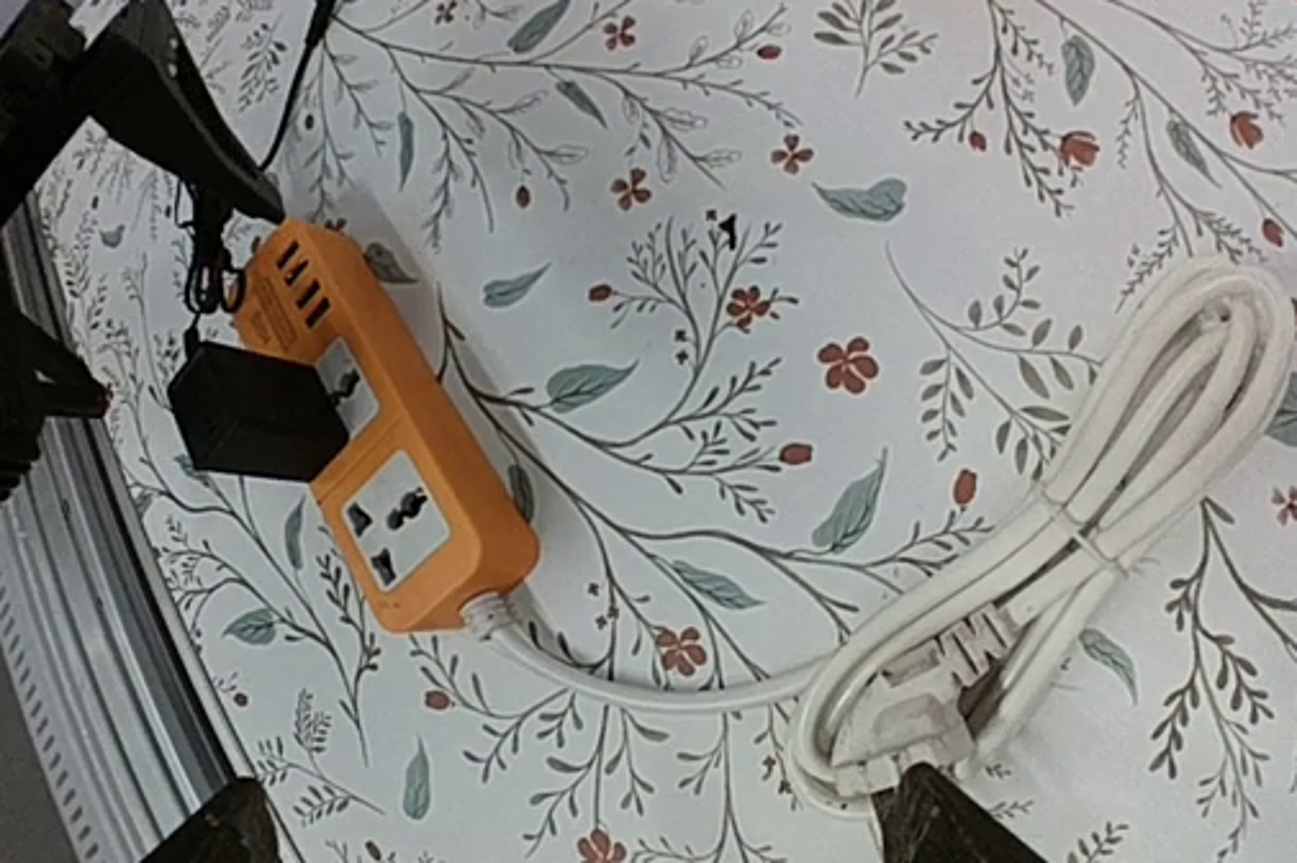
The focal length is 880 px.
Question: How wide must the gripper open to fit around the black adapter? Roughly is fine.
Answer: 4 centimetres.

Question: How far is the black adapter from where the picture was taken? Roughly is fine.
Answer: 25 centimetres.

